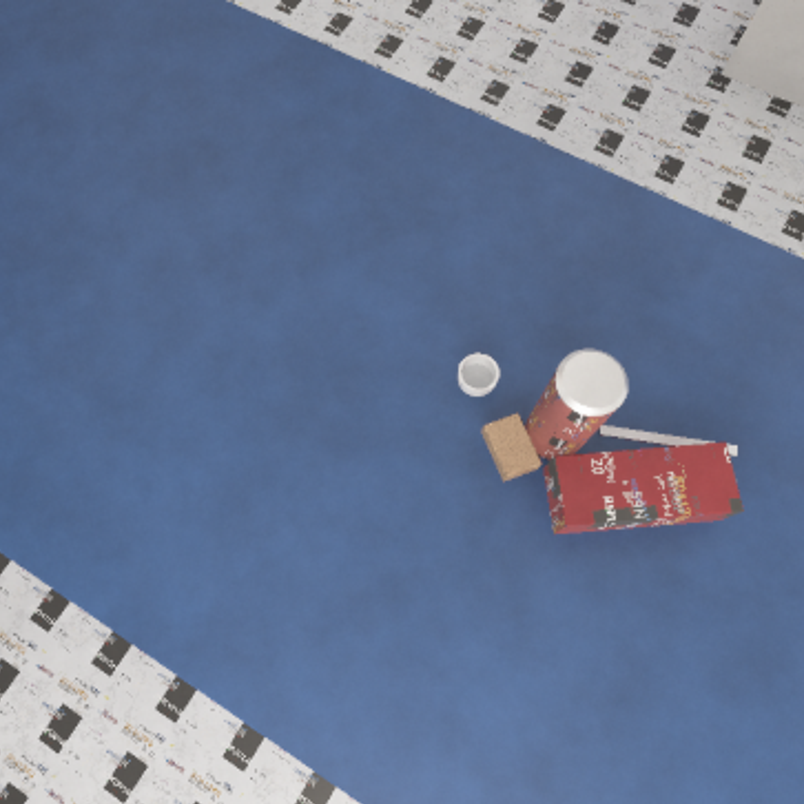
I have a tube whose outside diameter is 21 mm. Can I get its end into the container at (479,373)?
Yes.
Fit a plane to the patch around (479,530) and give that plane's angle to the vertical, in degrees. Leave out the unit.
90
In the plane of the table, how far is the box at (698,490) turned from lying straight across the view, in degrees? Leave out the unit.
5
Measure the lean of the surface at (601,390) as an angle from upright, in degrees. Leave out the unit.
90
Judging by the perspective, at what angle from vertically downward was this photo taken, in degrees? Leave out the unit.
20
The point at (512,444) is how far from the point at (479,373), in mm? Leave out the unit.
82
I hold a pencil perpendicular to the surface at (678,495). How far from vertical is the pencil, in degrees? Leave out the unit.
0
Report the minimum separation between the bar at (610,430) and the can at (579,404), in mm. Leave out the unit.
16
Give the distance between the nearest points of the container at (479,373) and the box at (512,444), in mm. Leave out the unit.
31
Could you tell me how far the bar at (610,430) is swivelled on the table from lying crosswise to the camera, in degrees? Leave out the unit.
9
